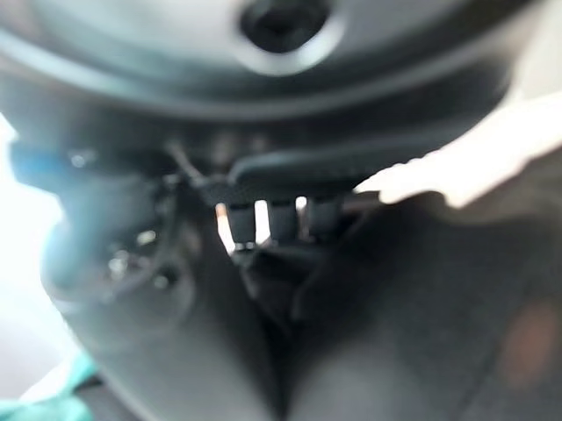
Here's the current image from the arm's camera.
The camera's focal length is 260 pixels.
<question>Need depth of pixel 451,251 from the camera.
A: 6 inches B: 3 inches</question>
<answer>B: 3 inches</answer>
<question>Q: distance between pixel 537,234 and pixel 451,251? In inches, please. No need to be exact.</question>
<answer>1 inch</answer>
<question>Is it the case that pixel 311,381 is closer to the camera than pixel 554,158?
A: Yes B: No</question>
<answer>A: Yes</answer>
